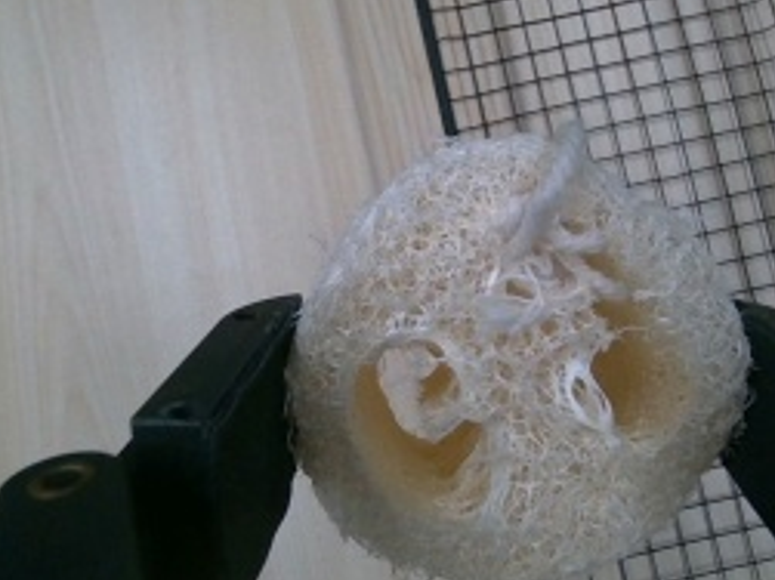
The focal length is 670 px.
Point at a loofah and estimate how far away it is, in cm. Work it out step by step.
Pixel: (520, 359)
Edge pixels: (360, 542), (656, 207)
Span in the image = √((656 - 360)² + (542 - 207)²) = 447 px
True span ≈ 5.3 cm
Depth = focal length × true span / span in the image = 670 × 5.3 / 447 = 7.9 cm
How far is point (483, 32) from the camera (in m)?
0.283
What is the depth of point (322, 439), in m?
0.080
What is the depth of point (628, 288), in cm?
7.4
